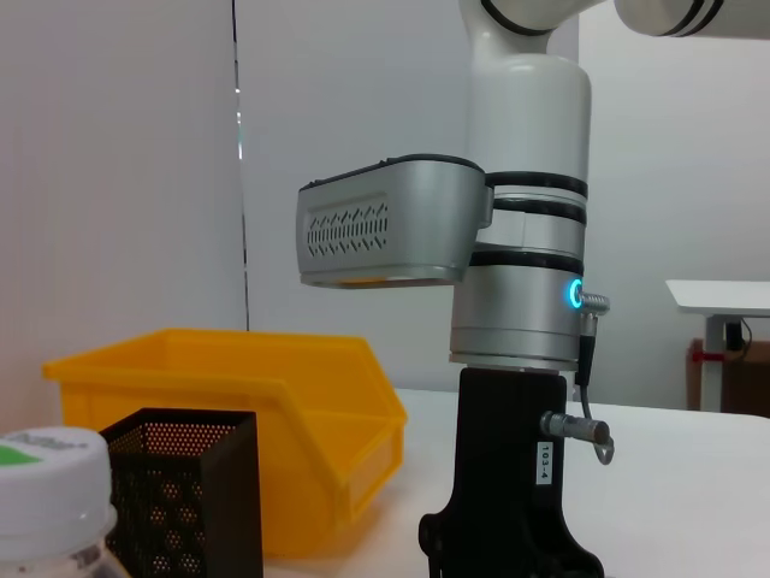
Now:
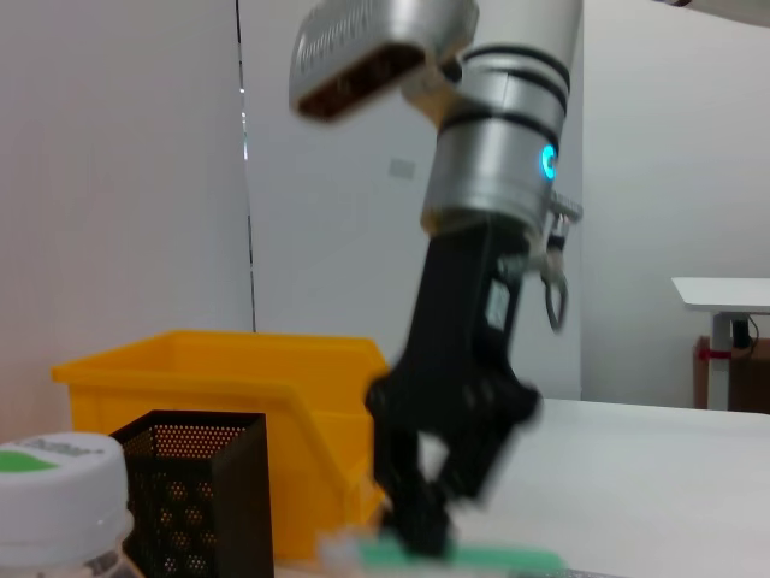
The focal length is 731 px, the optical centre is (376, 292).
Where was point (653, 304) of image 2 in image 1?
[648, 306]
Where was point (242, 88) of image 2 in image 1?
[238, 88]
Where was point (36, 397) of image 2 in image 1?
[28, 395]
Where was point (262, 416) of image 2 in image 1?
[253, 414]
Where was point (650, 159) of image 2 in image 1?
[645, 161]
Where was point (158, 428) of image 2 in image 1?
[148, 425]
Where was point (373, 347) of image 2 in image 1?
[365, 347]
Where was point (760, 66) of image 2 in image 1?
[756, 70]
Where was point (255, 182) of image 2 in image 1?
[250, 181]
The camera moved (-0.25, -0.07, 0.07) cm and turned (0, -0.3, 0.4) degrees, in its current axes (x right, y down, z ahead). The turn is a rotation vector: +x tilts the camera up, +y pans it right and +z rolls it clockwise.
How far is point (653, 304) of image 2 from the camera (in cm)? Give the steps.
Same point in image 1: (648, 306)
Lens distortion: small
Without the rotation = (648, 306) rotated by (0, 0.3, -0.4) degrees = (652, 304)
Parallax in x = 652 - 653 = -1 px, too small to triangulate
Estimated depth ≈ 257.2 cm
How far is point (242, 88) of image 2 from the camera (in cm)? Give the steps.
Same point in image 1: (238, 88)
Lens distortion: small
Without the rotation = (238, 88) rotated by (0, 0.3, -0.4) degrees = (241, 89)
Parallax in x = 241 - 242 = -1 px, too small to triangulate
Estimated depth ≈ 88.4 cm
